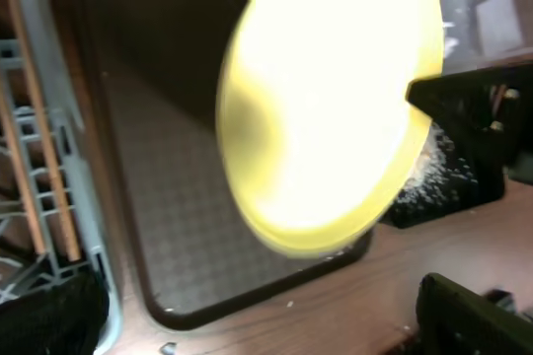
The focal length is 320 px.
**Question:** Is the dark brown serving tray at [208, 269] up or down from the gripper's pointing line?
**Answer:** down

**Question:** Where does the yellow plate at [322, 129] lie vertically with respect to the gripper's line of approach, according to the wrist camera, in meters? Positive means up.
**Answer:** 0.006

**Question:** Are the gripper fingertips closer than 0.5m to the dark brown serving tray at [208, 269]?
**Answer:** Yes.

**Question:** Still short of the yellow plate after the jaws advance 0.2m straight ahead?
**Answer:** No.

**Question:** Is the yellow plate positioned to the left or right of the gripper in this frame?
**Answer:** right

